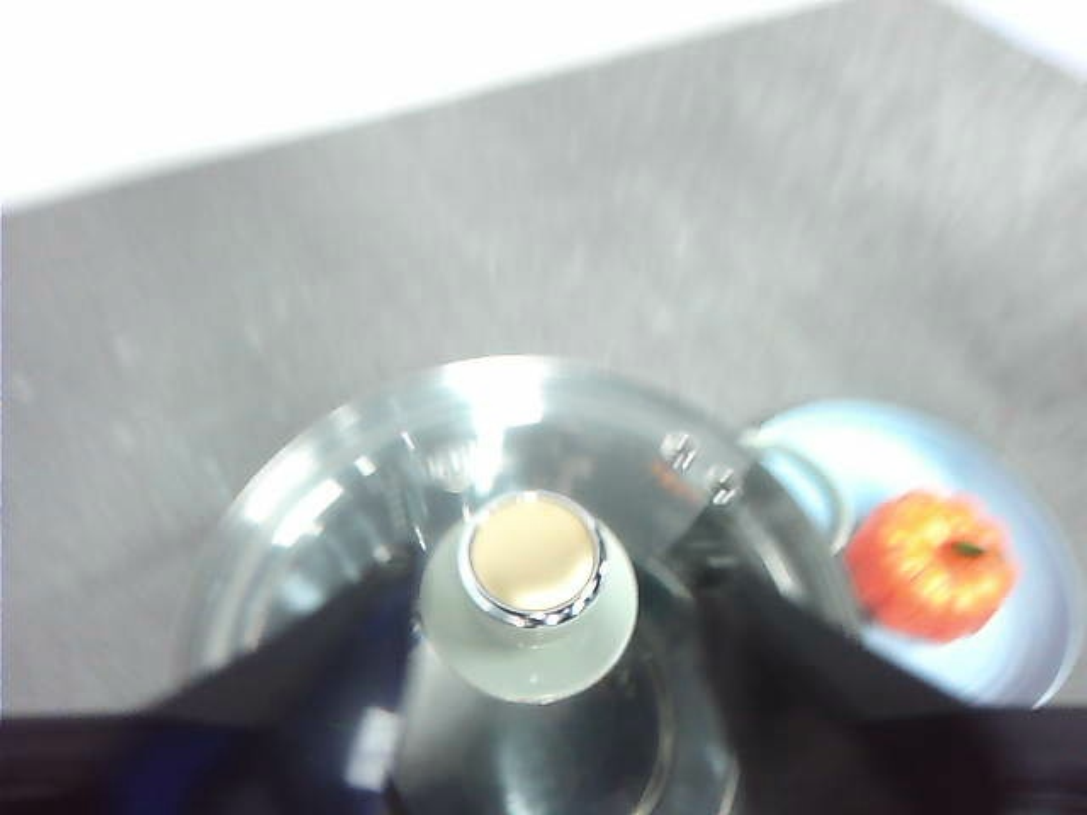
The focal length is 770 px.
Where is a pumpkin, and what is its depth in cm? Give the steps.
Pixel: (929, 566)
Edges: (879, 622), (983, 509)
Span in pixels = √((983 − 879)² + (622 − 509)²) = 154 px
True span ≈ 8.6 cm
Distance from the camera = focal length × true span / span in pixels = 770 × 8.6 / 154 = 43.0 cm
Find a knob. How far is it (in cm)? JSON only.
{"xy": [530, 586], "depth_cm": 22.8}
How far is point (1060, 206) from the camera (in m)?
0.70
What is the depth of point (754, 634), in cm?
7.9
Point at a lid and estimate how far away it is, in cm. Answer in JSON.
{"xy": [342, 493], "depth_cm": 33.0}
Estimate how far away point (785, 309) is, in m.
0.60
